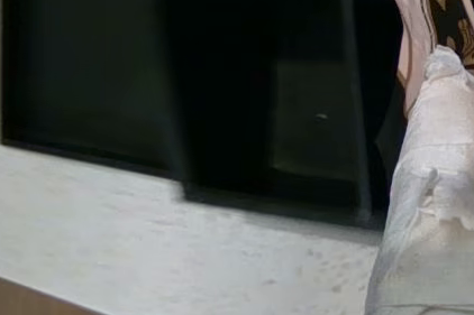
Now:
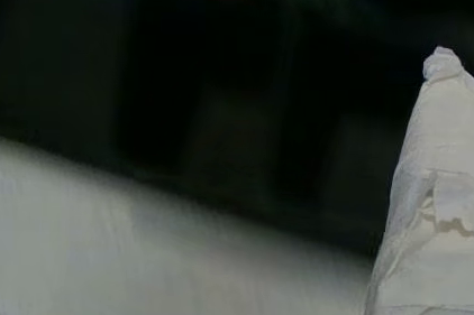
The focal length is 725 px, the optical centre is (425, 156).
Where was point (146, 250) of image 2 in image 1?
[248, 253]
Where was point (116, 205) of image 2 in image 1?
[205, 208]
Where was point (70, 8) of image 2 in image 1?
out of view
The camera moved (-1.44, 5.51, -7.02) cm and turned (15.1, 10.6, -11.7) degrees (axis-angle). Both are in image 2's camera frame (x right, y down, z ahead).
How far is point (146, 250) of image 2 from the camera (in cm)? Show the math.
Same point in image 1: (248, 253)
Lens distortion: small
Corrected for the turn = (248, 253) rotated by (-15.1, -10.6, 11.7) degrees = (39, 413)
Shift in y = 413 - 250 = 163 px
Pixels from centre = 413 - 156 = 257 px
Depth = (focal length · move down - pixels from centre · move ahead) / shift = (725 · 5.51 - 257 · (-7.02)) / 163 = (3994.75 - (-1804.14)) / 163 = 5798.89 / 163 = 35.6 cm
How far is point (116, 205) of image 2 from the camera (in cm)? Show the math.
Same point in image 1: (205, 208)
Lens distortion: small
Corrected for the turn = (205, 208) rotated by (-15.1, -10.6, 11.7) degrees = (4, 352)
Shift in y = 352 - 205 = 147 px
Pixels from centre = 352 - 156 = 196 px
Depth = (focal length · move down - pixels from centre · move ahead) / shift = (725 · 5.51 - 196 · (-7.02)) / 147 = (3994.75 - (-1375.92)) / 147 = 5370.67 / 147 = 36.5 cm
